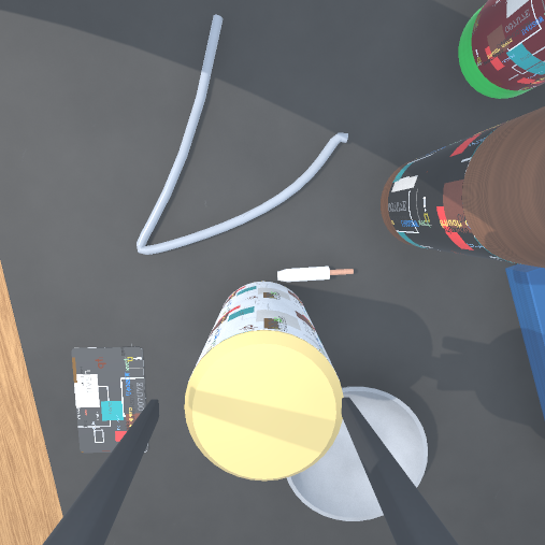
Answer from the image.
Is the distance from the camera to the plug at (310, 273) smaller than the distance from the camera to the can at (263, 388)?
No
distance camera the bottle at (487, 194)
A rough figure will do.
5in
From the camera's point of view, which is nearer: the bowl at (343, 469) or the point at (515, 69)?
The point at (515, 69)
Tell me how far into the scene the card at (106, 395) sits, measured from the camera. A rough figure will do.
10in
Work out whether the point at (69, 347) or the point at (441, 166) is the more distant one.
The point at (69, 347)
